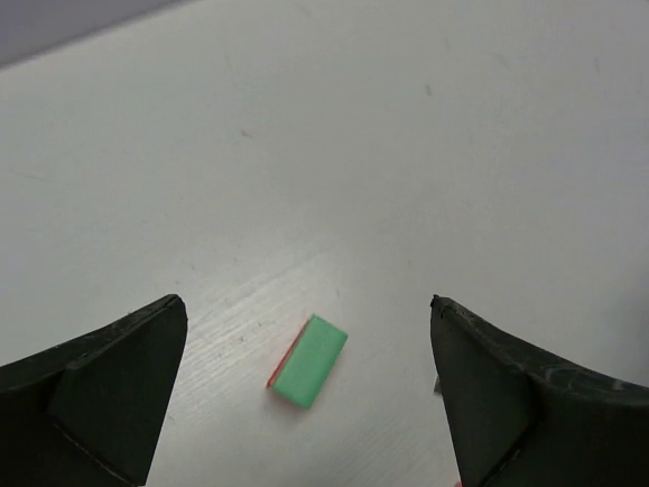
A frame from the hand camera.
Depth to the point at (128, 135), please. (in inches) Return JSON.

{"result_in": 15.7}

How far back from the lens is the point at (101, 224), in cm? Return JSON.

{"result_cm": 36.6}

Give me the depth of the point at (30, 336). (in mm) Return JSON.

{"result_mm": 328}

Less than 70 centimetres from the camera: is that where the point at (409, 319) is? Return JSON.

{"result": true}

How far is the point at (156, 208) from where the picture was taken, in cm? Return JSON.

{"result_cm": 37.9}

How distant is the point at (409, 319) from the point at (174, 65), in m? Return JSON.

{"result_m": 0.329}

